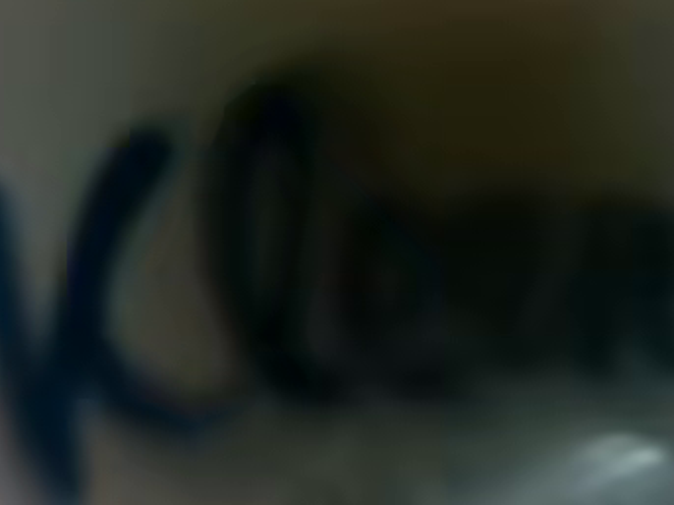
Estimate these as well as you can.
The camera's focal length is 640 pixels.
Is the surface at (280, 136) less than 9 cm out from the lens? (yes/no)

no

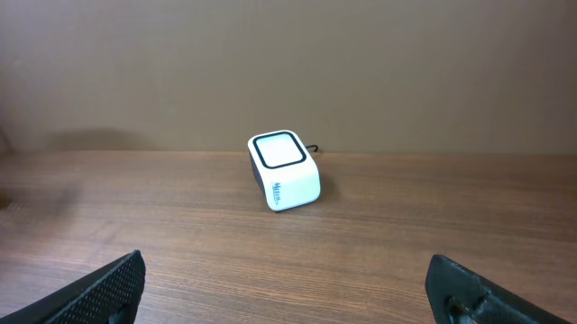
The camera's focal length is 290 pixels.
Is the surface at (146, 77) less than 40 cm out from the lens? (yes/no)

no

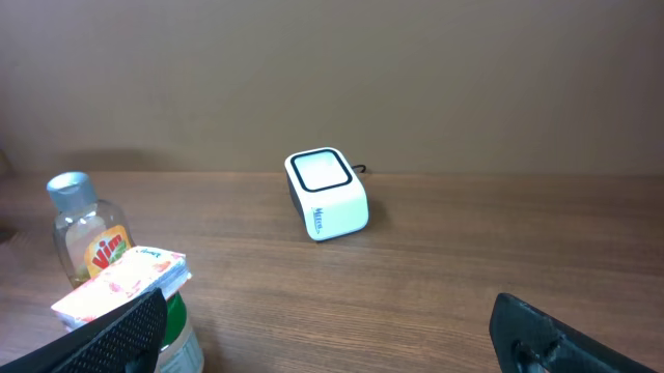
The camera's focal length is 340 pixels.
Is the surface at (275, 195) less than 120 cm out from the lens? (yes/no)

yes

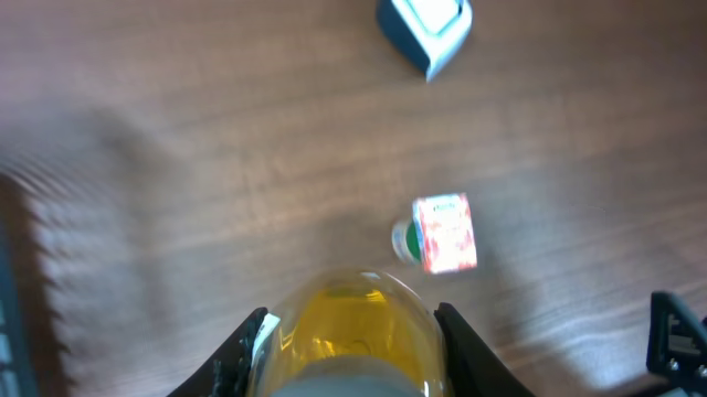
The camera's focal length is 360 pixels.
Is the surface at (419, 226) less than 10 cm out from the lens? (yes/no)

no

